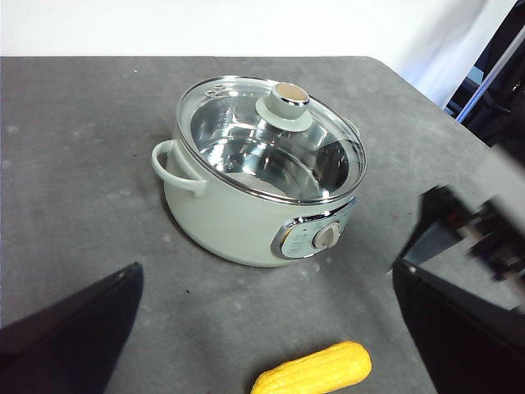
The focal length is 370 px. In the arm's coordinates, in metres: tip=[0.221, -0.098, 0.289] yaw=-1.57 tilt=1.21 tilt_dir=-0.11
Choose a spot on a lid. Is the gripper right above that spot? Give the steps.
Lid: at (307, 156)
Where the gripper would land: below the image
Gap right in the image ≈ 0.114 m
Gap up in the image ≈ 0.372 m
Image right, in the arm's axes = (cos(yaw), sin(yaw)) = (cos(-1.57), sin(-1.57)) = (0.001, -1.000)
Image up, in the arm's axes = (-sin(yaw), cos(yaw)) = (1.000, 0.001)
Move = gap right × image right + gap up × image up = 0.114 × (0.001, -1.000) + 0.372 × (1.000, 0.001) = (0.372, -0.114) m
Goal = tip + move = (0.221, -0.098) + (0.372, -0.114) = (0.593, -0.212) m
Length of the move = √(0.372² + (-0.114)²) = 0.389 m
Lined up (within 0.02 m)? 0.389 ≥ 0.02, so no
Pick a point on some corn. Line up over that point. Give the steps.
Corn: at (338, 367)
Where the gripper would land: below the image
Gap right in the image ≈ 0.140 m
Gap up in the image ≈ 0.085 m
Image right, in the arm's axes = (cos(yaw), sin(yaw)) = (cos(-1.57), sin(-1.57)) = (0.001, -1.000)
Image up, in the arm's axes = (-sin(yaw), cos(yaw)) = (1.000, 0.001)
Move = gap right × image right + gap up × image up = 0.140 × (0.001, -1.000) + 0.085 × (1.000, 0.001) = (0.085, -0.140) m
Goal = tip + move = (0.221, -0.098) + (0.085, -0.140) = (0.306, -0.238) m
Length of the move = √(0.085² + (-0.140)²) = 0.164 m
Lined up already (within 0.02 m)? 0.164 ≥ 0.02, so no
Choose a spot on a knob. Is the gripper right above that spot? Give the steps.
Knob: at (326, 237)
Where the gripper would land: below the image
Gap right in the image ≈ 0.121 m
Gap up in the image ≈ 0.205 m
Image right, in the arm's axes = (cos(yaw), sin(yaw)) = (cos(-1.57), sin(-1.57)) = (0.001, -1.000)
Image up, in the arm's axes = (-sin(yaw), cos(yaw)) = (1.000, 0.001)
Move = gap right × image right + gap up × image up = 0.121 × (0.001, -1.000) + 0.205 × (1.000, 0.001) = (0.205, -0.121) m
Goal = tip + move = (0.221, -0.098) + (0.205, -0.121) = (0.426, -0.219) m
Length of the move = √(0.205² + (-0.121)²) = 0.238 m
Lined up (within 0.02 m)? 0.238 ≥ 0.02, so no
